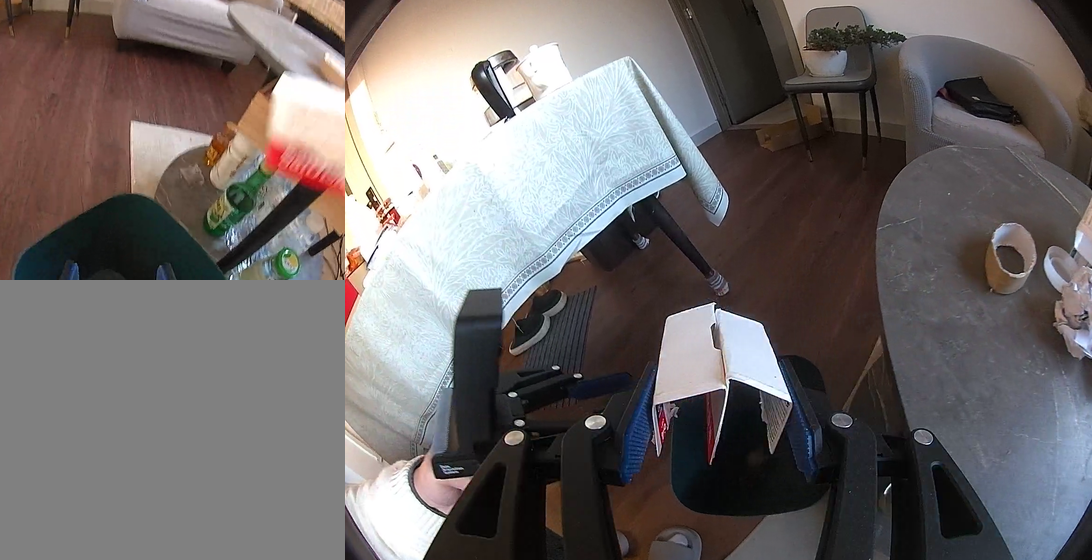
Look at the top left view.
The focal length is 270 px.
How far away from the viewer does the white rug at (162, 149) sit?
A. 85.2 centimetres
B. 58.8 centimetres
A. 85.2 centimetres
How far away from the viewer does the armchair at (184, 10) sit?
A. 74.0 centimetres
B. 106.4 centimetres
B. 106.4 centimetres
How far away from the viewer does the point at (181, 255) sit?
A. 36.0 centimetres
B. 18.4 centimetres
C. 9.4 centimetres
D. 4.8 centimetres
A. 36.0 centimetres
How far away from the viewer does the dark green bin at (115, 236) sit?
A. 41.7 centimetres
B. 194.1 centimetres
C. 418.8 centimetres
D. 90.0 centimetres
A. 41.7 centimetres
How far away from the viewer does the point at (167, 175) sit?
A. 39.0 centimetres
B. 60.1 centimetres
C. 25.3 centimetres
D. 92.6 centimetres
B. 60.1 centimetres
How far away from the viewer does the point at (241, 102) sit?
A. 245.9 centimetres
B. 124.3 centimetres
B. 124.3 centimetres
